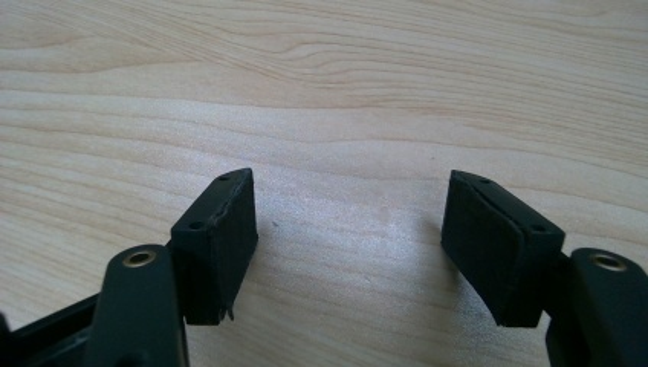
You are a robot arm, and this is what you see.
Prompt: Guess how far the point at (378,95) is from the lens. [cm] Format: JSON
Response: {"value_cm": 14}

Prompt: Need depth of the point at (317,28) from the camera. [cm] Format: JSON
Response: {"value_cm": 16}

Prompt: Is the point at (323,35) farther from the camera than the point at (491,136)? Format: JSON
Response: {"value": true}

